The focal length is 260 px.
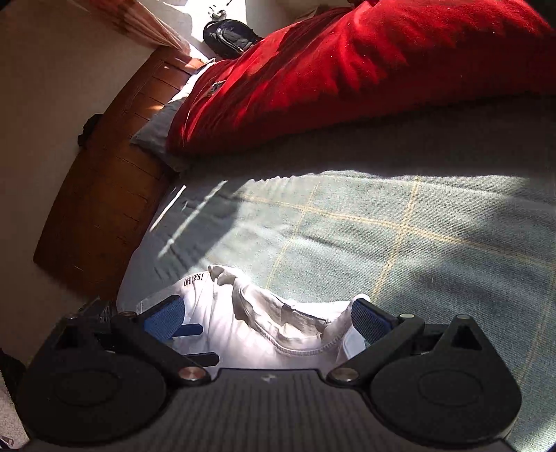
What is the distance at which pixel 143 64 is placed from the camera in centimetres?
114.5

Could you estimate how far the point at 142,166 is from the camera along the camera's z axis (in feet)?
4.01

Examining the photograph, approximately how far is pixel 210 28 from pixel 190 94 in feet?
2.59

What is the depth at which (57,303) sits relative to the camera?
1068mm

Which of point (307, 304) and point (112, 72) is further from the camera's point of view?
point (112, 72)

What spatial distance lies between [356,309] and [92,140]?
4.869 ft

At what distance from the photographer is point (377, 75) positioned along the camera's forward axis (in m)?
0.26

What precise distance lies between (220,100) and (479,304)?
82.9 centimetres

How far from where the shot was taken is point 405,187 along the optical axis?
24.8 centimetres

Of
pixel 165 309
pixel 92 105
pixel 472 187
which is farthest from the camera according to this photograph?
pixel 92 105

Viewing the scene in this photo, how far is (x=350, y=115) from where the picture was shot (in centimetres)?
33.6

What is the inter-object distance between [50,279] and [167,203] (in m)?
0.84

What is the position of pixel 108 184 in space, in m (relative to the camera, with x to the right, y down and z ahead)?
(-0.830, -0.279, 1.150)

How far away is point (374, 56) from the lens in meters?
0.25

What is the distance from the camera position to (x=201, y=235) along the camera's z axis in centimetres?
62.5

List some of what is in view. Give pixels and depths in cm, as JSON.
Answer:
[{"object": "shirt", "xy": [264, 334], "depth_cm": 30.5}, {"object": "black bag", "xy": [229, 35], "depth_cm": 129.5}, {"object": "grey pillow", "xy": [156, 132], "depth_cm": 114.8}, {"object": "wooden headboard", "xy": [111, 181], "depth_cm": 115.6}, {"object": "red duvet", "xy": [348, 70], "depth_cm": 29.2}]

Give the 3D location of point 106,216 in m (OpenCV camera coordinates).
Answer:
(-0.841, -0.111, 1.163)
